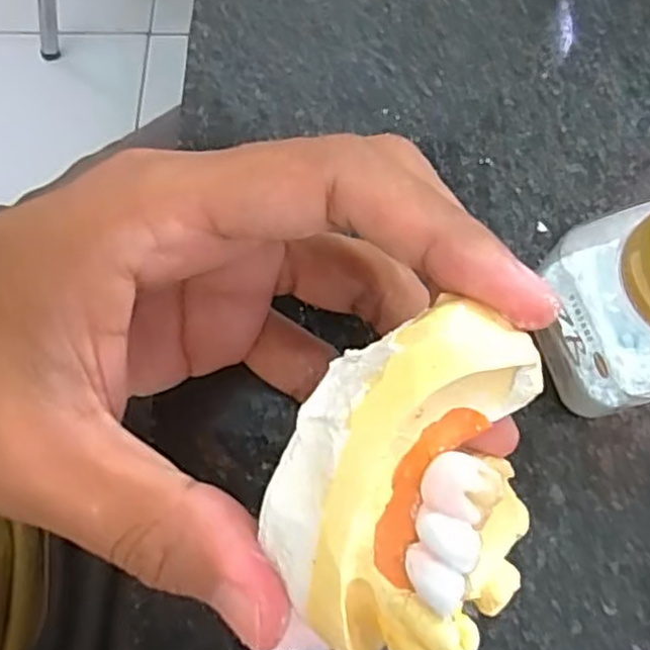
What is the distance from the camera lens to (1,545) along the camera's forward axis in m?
0.360

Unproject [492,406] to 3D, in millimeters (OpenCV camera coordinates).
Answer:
(29, 13, 119)

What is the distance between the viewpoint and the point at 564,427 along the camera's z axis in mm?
189

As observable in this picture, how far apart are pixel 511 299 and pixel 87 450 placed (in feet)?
0.271

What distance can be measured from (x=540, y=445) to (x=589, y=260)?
2.21 inches

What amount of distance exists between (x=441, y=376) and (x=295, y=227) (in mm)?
38

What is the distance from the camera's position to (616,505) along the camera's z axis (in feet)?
0.606

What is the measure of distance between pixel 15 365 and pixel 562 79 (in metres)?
0.176

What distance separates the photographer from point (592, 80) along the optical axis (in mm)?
211

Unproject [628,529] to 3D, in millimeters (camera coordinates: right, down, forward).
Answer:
(78, 51, 184)

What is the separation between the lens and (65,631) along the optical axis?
0.410m

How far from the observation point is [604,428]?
0.620 feet

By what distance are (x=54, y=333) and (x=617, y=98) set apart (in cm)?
17.9

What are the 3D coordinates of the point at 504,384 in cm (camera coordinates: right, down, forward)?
(3.0, 0.9, 11.7)

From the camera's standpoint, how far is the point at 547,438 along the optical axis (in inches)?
7.44

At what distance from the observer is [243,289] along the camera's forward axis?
16.7 centimetres

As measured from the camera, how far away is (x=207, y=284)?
165mm
